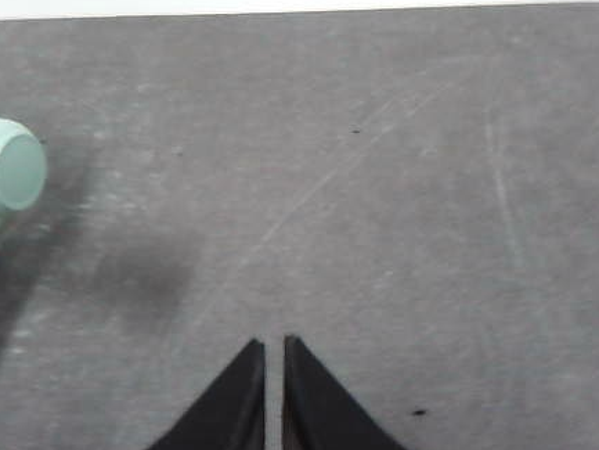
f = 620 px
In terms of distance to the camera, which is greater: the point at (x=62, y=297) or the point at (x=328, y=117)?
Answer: The point at (x=328, y=117).
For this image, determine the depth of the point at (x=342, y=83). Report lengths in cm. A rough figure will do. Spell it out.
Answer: Fifty-two centimetres.
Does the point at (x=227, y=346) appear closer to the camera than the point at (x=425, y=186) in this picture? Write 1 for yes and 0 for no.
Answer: 1
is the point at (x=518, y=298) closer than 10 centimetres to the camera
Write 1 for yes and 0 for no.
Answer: 0
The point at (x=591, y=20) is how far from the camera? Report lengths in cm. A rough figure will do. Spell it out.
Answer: Sixty-five centimetres.
